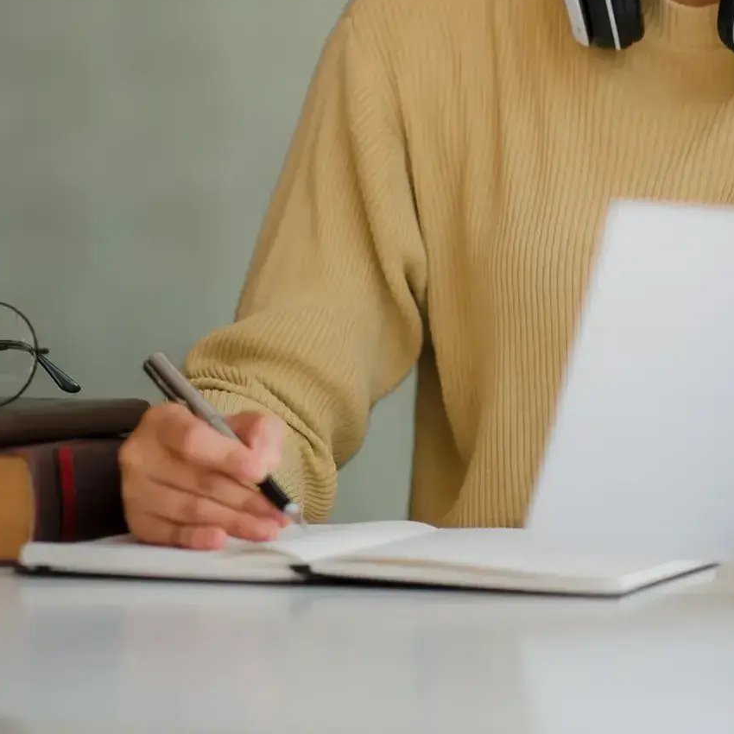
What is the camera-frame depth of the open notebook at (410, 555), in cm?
159.9
